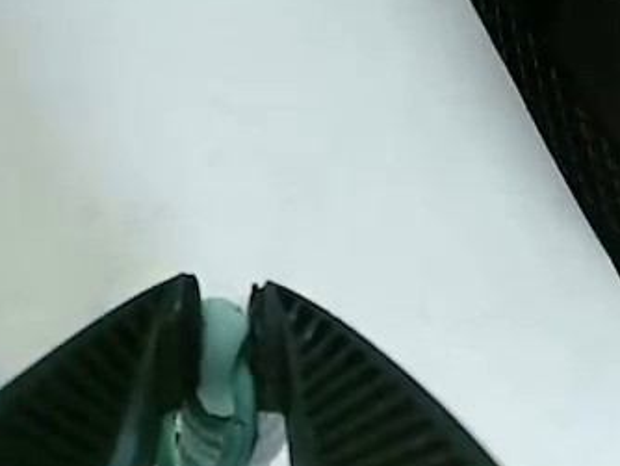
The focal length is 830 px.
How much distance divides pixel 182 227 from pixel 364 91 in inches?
5.34

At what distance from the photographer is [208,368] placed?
0.142 metres

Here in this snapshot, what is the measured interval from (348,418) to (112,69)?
11.84 inches

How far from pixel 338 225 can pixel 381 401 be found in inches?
12.26

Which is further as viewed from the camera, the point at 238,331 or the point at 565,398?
the point at 565,398

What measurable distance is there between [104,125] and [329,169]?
0.388ft

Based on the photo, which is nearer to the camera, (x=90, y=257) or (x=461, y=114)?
(x=90, y=257)

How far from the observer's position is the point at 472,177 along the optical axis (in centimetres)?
47.4

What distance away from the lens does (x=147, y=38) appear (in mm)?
387

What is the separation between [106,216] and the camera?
35.8 centimetres

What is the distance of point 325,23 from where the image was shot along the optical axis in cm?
44.5

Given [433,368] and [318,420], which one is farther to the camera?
[433,368]

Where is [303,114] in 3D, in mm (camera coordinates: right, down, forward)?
(-3, -61, 425)

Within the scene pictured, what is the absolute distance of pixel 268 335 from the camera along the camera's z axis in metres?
0.133

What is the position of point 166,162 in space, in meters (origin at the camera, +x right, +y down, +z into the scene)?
(-0.066, -0.032, 0.378)

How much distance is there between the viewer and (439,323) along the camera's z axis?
43.9 centimetres

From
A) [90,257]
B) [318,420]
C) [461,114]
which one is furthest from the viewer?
[461,114]

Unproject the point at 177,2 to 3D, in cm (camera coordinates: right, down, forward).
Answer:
(-6.5, -11.3, 40.0)

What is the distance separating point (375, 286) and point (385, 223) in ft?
0.112

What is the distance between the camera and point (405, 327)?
428 mm

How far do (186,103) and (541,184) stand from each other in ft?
0.739

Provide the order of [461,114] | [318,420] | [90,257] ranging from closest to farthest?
1. [318,420]
2. [90,257]
3. [461,114]

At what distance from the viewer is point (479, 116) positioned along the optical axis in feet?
1.606
